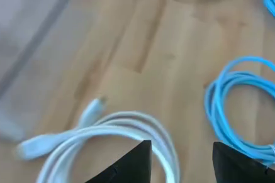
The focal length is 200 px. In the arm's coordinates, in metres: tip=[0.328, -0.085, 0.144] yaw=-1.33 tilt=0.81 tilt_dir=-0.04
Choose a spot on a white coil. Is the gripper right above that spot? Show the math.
White coil: at (109, 147)
Spot straight below the gripper: (139, 179)
Error right in the image ≈ -0.037 m
Error up in the image ≈ 0.034 m
Image right, in the arm's axes = (cos(yaw), sin(yaw)) = (cos(-1.33), sin(-1.33)) = (0.238, -0.971)
Image up, in the arm's axes = (-sin(yaw), cos(yaw)) = (0.971, 0.238)
Move = error right × image right + error up × image up = -0.037 × (0.238, -0.971) + 0.034 × (0.971, 0.238) = (0.024, 0.044) m
New position = tip + move = (0.328, -0.085) + (0.024, 0.044) = (0.352, -0.041) m
Distance to move = √(0.024² + 0.044²) = 0.050 m
Lined up (within 0.02 m)? 0.050 ≥ 0.02, so no
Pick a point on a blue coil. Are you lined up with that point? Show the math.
Blue coil: at (254, 109)
Spot straight below the gripper: (139, 179)
Error right in the image ≈ 0.165 m
Error up in the image ≈ 0.105 m
Image right, in the arm's axes = (cos(yaw), sin(yaw)) = (cos(-1.33), sin(-1.33)) = (0.238, -0.971)
Image up, in the arm's axes = (-sin(yaw), cos(yaw)) = (0.971, 0.238)
Move = error right × image right + error up × image up = 0.165 × (0.238, -0.971) + 0.105 × (0.971, 0.238) = (0.141, -0.135) m
New position = tip + move = (0.328, -0.085) + (0.141, -0.135) = (0.469, -0.220) m
Distance to move = √(0.141² + (-0.135)²) = 0.195 m
Lined up (within 0.02 m)? 0.195 ≥ 0.02, so no
